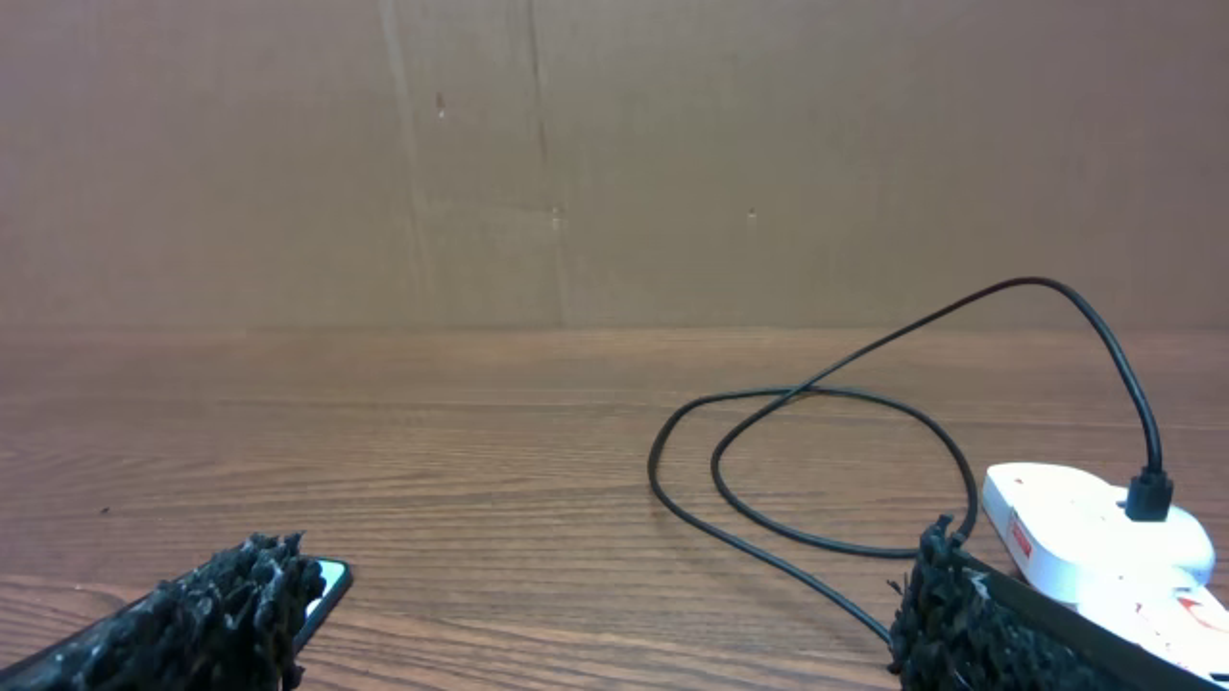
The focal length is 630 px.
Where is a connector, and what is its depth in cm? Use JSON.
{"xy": [1149, 496], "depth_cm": 26.4}
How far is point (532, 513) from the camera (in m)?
0.396
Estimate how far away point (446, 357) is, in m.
0.617
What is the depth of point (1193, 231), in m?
0.529
